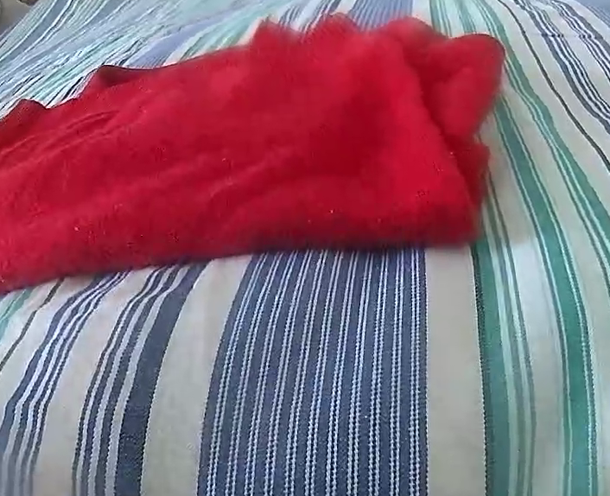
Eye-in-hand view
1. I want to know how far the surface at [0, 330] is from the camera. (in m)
0.168 m
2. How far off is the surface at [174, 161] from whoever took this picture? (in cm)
19.5 cm
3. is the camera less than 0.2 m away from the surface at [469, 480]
yes
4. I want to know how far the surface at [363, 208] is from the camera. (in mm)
159 mm
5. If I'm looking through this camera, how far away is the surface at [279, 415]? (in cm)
11.8 cm
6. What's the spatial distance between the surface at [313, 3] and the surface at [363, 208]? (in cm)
33.3 cm
